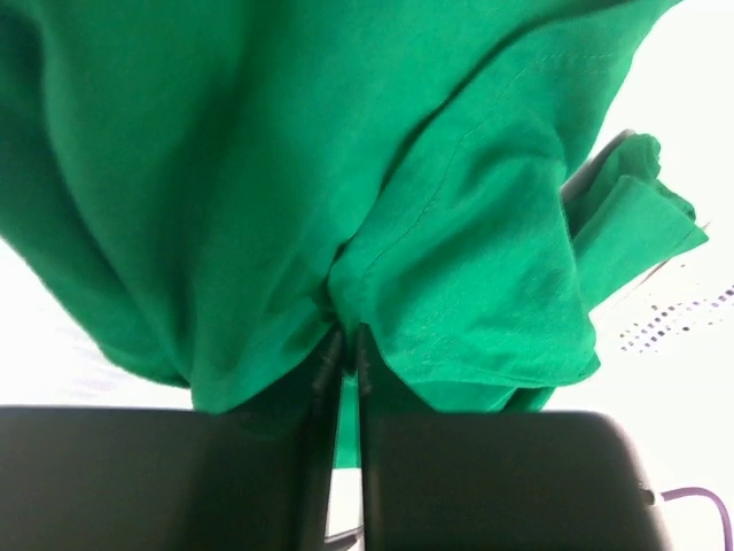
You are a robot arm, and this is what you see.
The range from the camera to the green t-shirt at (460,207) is 15.0 centimetres.
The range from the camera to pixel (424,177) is 14.0 centimetres.
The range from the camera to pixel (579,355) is 20.3 centimetres.
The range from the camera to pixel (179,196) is 9.9 centimetres.
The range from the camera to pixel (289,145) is 9.7 centimetres.
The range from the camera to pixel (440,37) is 11.4 centimetres.
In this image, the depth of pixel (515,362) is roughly 19.8 centimetres.
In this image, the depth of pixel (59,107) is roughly 7.6 centimetres.
